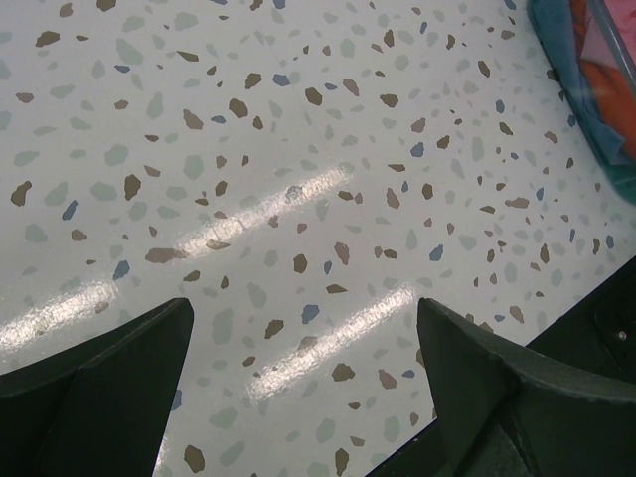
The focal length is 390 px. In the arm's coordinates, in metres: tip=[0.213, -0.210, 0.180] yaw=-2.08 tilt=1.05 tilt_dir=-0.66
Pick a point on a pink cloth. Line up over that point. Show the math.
Pink cloth: at (594, 52)
Where the gripper would land: (257, 311)
Offset right in the picture ≈ 0.337 m
Offset up in the picture ≈ 0.267 m
Picture right, in the arm's axes = (cos(yaw), sin(yaw)) = (cos(-2.08), sin(-2.08)) = (-0.487, -0.873)
Picture up, in the arm's axes = (-sin(yaw), cos(yaw)) = (0.873, -0.487)
Move = offset right * picture right + offset up * picture up = 0.337 * (-0.487, -0.873) + 0.267 * (0.873, -0.487) = (0.069, -0.424) m
New position = tip + move = (0.213, -0.210) + (0.069, -0.424) = (0.282, -0.634) m
Length of the move = sqrt(0.069^2 + (-0.424)^2) = 0.430 m
Lined up to begin with (within 0.02 m)? 0.430 >= 0.02, so no
